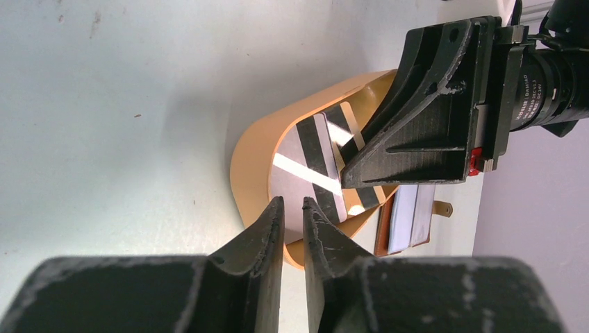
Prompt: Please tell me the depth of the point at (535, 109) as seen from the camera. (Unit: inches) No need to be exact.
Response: About 8 inches

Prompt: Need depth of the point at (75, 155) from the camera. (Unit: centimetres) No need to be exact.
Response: About 13 centimetres

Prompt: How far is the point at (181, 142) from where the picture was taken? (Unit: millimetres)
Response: About 164 millimetres

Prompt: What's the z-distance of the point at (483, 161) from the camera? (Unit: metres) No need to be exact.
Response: About 0.19 metres

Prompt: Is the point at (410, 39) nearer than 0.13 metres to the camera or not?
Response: No

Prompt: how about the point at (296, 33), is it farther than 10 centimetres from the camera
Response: Yes

